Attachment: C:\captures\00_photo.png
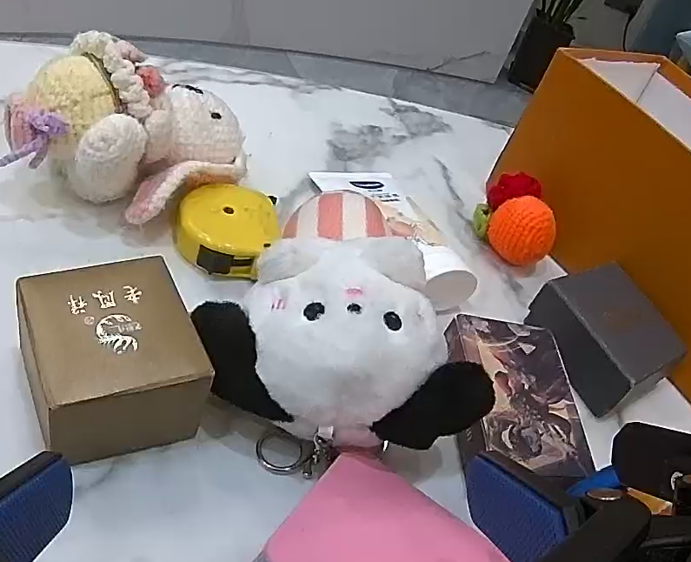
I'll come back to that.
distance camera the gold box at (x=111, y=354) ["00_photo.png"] 19.9 cm
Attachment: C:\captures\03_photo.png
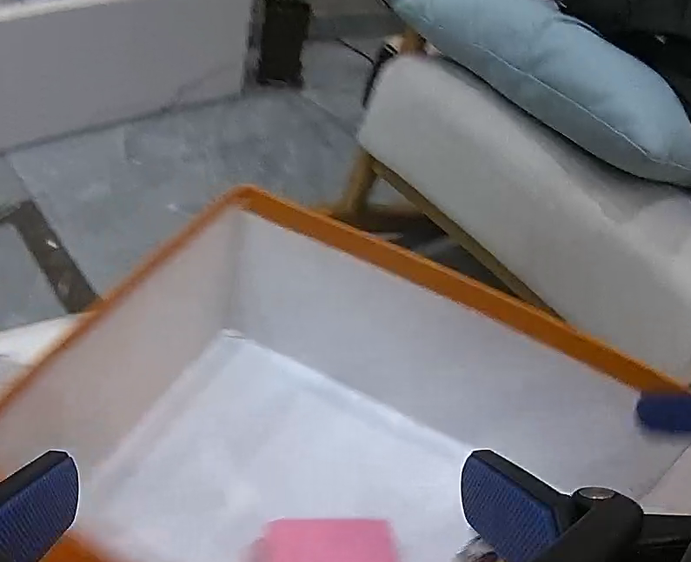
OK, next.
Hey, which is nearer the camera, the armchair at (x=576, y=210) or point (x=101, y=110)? the armchair at (x=576, y=210)
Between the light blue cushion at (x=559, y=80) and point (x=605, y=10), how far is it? 16.2 cm
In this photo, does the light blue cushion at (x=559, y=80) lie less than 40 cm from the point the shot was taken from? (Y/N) N
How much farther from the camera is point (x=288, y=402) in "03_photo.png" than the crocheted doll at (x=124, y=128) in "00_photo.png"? 11.4 cm
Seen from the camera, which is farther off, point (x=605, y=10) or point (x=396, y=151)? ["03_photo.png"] point (x=396, y=151)
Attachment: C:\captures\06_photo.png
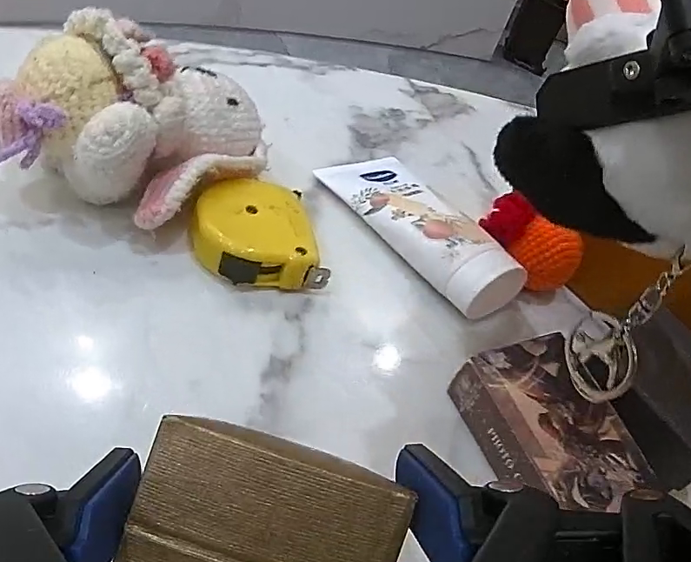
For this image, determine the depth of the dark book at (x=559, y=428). 23.5 cm
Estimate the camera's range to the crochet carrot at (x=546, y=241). 30.1 cm
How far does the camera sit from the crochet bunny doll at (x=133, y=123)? 22.6 cm
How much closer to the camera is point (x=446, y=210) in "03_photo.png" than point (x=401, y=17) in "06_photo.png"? 61.1 cm
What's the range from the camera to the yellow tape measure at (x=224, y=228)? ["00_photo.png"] 29.9 cm
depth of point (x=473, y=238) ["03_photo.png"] 83.3 cm
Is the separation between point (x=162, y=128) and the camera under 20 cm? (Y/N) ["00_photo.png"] N
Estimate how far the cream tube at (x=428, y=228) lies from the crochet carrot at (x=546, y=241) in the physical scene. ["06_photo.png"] 5.9 cm
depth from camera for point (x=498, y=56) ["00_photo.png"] 164.5 cm
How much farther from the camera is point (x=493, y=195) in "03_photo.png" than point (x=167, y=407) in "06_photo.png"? 57.6 cm
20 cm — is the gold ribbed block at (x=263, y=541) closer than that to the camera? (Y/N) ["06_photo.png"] Y
